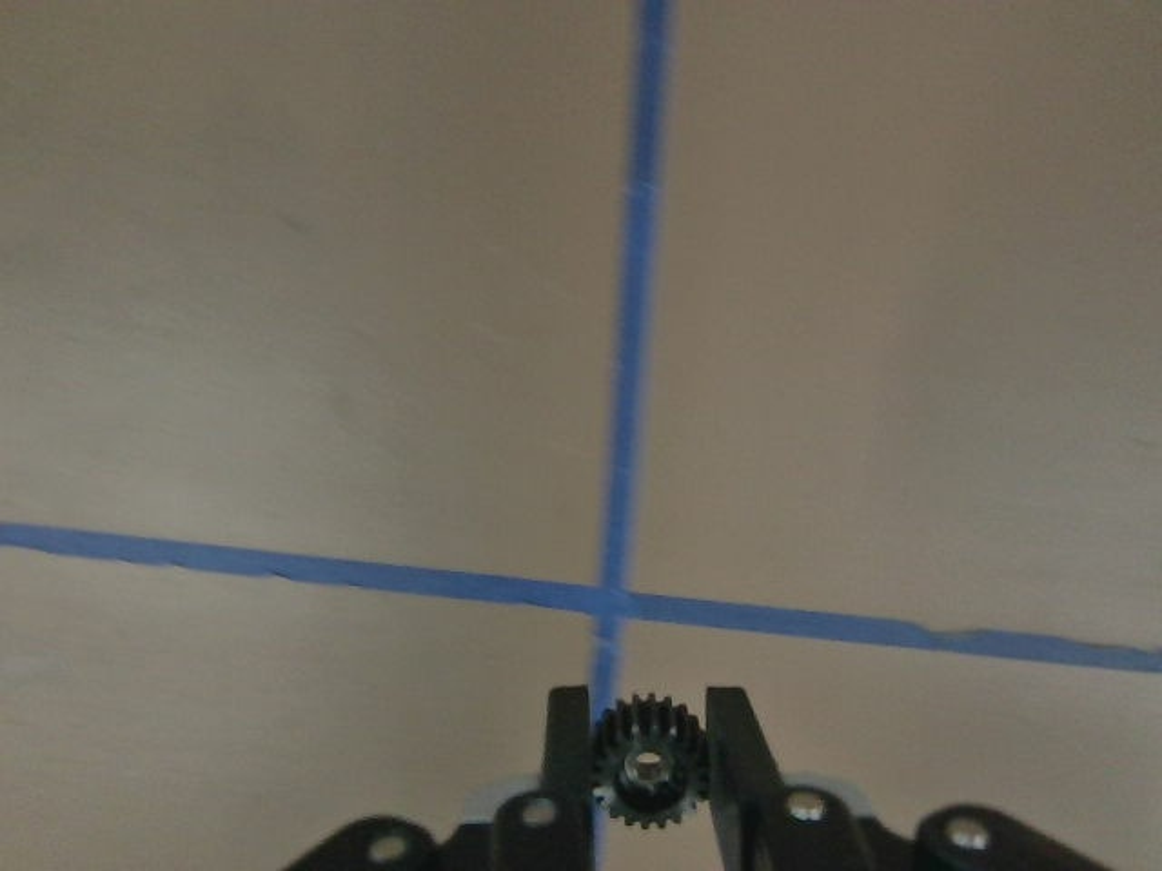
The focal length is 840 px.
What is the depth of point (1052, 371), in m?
0.271
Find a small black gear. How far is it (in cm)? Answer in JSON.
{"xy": [650, 766], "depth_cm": 14.2}
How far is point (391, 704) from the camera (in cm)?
30.5
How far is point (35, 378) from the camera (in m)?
0.281
